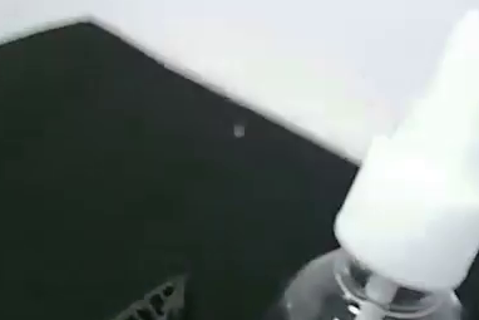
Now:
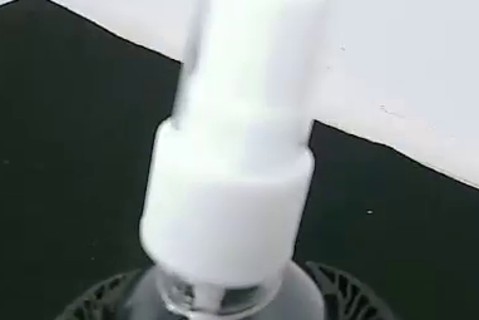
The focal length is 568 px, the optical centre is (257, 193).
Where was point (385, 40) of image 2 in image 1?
[423, 78]
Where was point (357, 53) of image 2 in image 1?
[394, 87]
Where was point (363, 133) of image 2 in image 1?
hidden
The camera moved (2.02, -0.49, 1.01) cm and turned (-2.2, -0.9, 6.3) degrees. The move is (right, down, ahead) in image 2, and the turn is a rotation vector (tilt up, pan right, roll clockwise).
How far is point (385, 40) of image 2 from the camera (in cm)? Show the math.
In image 1: (423, 78)
Lens distortion: small
Corrected for the turn = (423, 78) rotated by (2.2, 0.9, -6.3) degrees = (419, 36)
Disparity in x = 419 − 385 = 34 px
Pixels from centre = 419 − 257 = 162 px
Depth = (focal length × move right − pixels from centre × move ahead) ÷ disparity = (568 × 2.02 − 162 × 1.01) ÷ 34 = (1147.36 − 163.62) ÷ 34 = 983.74 ÷ 34 = 28.9 cm
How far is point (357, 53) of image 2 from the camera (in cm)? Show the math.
In image 1: (394, 87)
Lens distortion: small
Corrected for the turn = (394, 87) rotated by (2.2, 0.9, -6.3) degrees = (391, 49)
Disparity in x = 391 − 357 = 34 px
Pixels from centre = 391 − 257 = 134 px
Depth = (focal length × move right − pixels from centre × move ahead) ÷ disparity = (568 × 2.02 − 134 × 1.01) ÷ 34 = (1147.36 − 135.34) ÷ 34 = 1012.02 ÷ 34 = 29.8 cm
